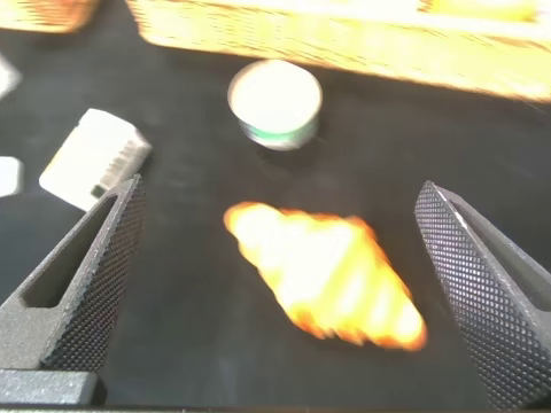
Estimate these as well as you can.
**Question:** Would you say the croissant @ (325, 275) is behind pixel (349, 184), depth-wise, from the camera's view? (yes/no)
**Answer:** No

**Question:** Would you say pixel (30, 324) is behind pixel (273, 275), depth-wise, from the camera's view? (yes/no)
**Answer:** No

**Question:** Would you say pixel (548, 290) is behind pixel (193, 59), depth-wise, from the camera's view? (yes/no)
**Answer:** No

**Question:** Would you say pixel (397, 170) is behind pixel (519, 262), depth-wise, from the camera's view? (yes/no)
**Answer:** Yes

